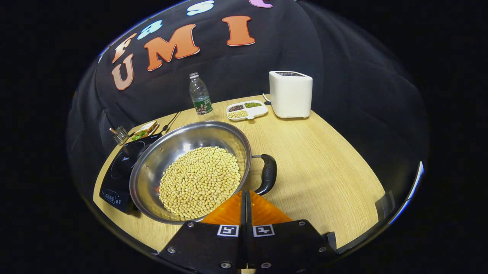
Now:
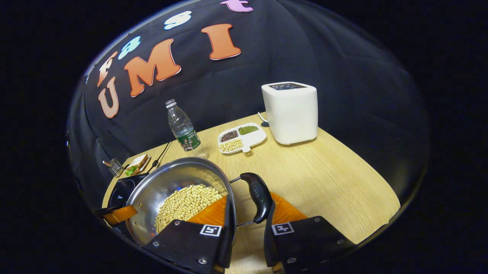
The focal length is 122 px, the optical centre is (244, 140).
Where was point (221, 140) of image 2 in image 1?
[229, 110]
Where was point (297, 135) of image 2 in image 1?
[293, 111]
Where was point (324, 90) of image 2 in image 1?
[325, 83]
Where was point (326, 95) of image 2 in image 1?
[326, 88]
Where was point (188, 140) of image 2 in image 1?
[203, 105]
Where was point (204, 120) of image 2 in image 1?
[214, 96]
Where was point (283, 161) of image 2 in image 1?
[279, 129]
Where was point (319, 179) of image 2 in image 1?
[306, 144]
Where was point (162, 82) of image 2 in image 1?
[180, 60]
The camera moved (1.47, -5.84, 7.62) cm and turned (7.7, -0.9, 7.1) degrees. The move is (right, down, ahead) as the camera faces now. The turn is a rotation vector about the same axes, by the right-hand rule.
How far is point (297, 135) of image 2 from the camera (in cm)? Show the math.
Same point in image 1: (293, 111)
Lens distortion: too large to triangulate
Depth by eye ≈ 28.6 cm
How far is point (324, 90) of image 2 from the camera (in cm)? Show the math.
Same point in image 1: (325, 83)
Lens distortion: too large to triangulate
Depth by eye ≈ 53.9 cm
